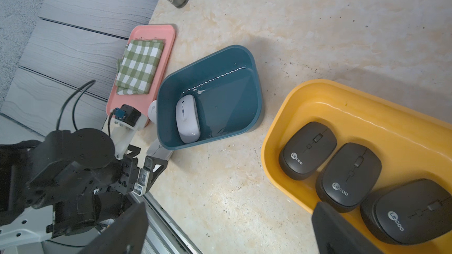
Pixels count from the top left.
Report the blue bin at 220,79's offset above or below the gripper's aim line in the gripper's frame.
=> 4.8 centimetres down
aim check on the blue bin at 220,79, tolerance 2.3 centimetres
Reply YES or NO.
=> NO
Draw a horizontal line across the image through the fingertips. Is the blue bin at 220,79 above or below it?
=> above
